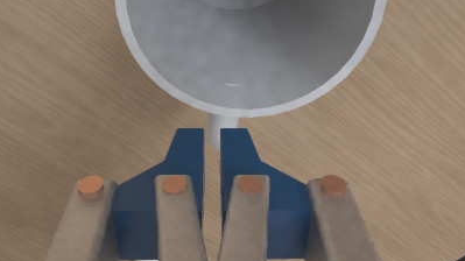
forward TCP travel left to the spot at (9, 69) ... 12.8 cm
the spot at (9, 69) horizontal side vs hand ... Left
